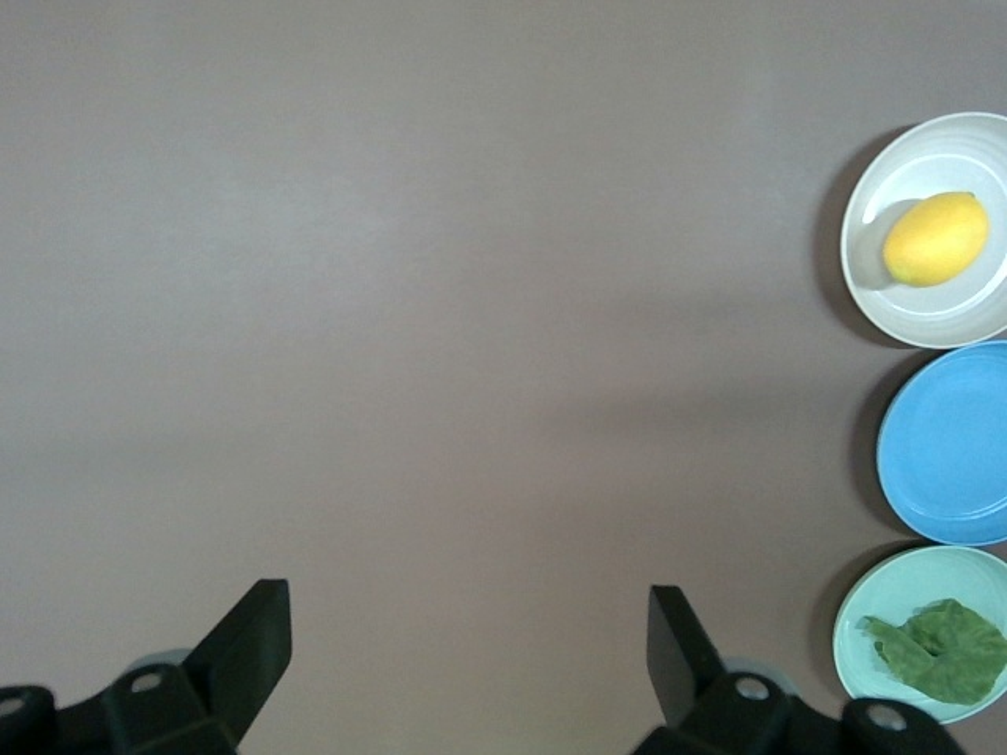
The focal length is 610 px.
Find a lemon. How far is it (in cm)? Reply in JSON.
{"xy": [938, 236], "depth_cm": 48.2}
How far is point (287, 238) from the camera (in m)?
0.535
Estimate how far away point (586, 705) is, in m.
0.626
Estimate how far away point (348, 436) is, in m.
0.569
